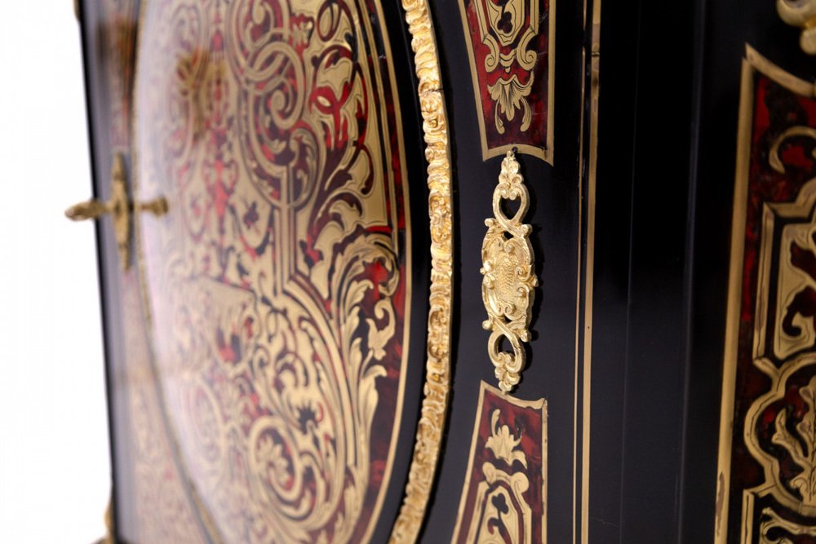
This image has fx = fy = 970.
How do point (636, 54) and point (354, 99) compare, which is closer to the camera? It's point (636, 54).
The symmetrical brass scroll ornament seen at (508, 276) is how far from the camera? Somewhere near 52 centimetres.
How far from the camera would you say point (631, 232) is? Estimated at 48 centimetres.
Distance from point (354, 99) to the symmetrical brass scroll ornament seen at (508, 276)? Around 15 centimetres, point to point.
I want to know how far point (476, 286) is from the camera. 54 centimetres.
